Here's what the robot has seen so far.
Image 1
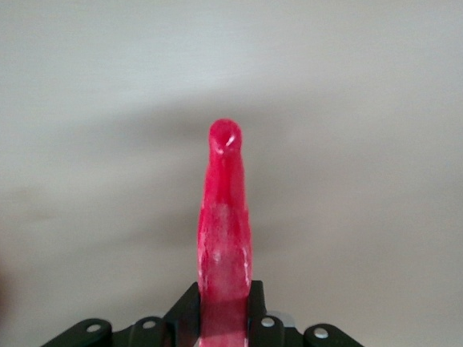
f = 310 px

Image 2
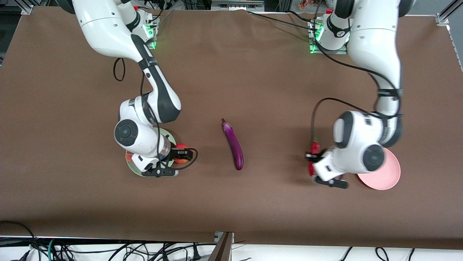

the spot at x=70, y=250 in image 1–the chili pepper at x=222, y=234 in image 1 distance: 6.9 inches.
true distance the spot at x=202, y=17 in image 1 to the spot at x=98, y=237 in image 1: 7.3 inches.
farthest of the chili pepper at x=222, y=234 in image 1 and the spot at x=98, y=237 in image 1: The spot at x=98, y=237 in image 1.
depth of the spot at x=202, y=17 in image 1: 8.8 inches.
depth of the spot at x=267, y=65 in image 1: 9.2 inches.
